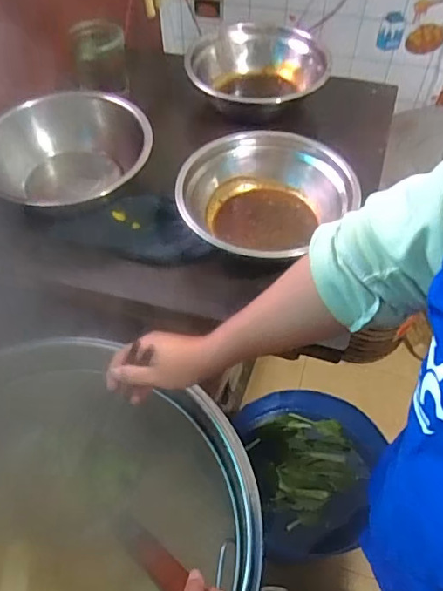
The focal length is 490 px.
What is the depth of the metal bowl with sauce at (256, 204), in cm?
70.3
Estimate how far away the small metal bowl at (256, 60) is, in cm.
86.0
